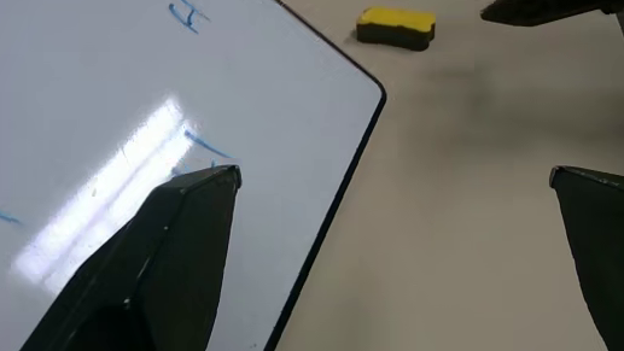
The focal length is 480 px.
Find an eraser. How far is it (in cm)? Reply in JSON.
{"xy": [395, 28], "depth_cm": 42.6}
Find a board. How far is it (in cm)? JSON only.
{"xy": [116, 92], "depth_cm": 22.3}
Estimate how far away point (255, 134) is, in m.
0.258
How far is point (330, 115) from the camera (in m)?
0.299
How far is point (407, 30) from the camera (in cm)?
42.2
